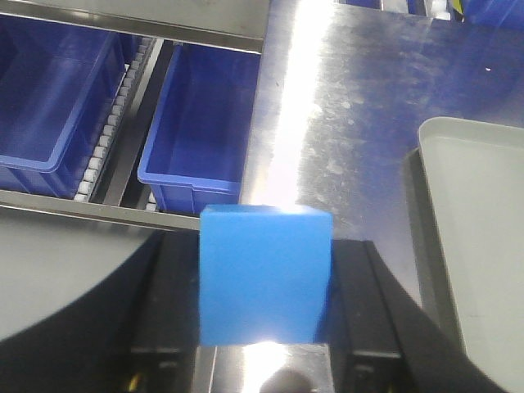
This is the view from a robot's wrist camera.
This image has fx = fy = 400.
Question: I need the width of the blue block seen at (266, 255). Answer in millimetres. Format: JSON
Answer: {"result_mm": 33}

